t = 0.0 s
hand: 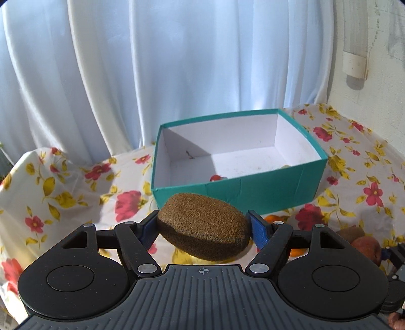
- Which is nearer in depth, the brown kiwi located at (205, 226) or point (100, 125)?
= brown kiwi located at (205, 226)
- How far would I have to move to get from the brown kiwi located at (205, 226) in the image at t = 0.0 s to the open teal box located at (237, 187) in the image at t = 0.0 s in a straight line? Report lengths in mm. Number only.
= 164
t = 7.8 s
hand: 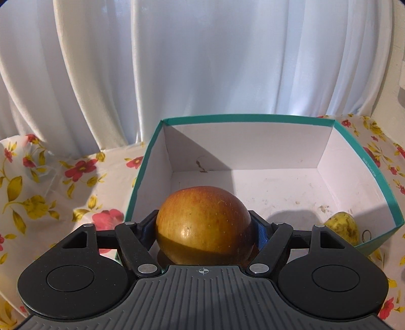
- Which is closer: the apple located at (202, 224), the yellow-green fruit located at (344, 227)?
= apple
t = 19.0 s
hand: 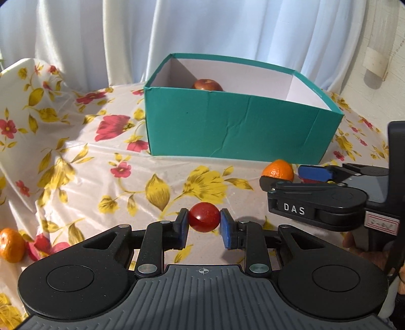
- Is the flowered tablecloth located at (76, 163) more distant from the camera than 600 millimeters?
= no
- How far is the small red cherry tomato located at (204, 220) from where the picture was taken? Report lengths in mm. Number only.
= 137
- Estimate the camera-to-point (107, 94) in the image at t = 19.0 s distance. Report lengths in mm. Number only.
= 425
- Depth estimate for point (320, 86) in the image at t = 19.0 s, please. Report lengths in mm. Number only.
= 603
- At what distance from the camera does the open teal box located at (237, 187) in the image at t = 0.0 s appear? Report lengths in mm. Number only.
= 269
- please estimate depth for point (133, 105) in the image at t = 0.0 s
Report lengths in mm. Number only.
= 466
